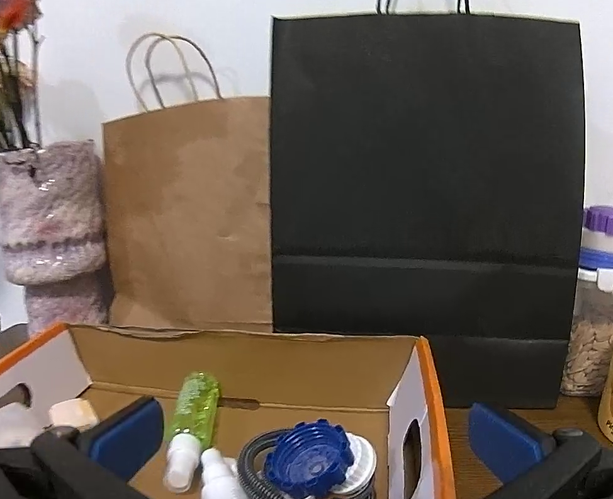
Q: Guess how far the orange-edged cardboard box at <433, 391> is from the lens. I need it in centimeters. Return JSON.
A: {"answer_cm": 26.6}
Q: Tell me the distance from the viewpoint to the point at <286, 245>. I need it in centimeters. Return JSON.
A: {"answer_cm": 38.5}
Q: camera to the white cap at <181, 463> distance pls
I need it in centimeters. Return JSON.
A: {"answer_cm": 27.8}
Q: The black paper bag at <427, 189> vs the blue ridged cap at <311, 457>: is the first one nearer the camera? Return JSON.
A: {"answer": false}
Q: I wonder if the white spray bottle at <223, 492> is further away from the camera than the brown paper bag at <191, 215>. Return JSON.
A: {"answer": false}
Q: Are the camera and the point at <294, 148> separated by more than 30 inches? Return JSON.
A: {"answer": false}
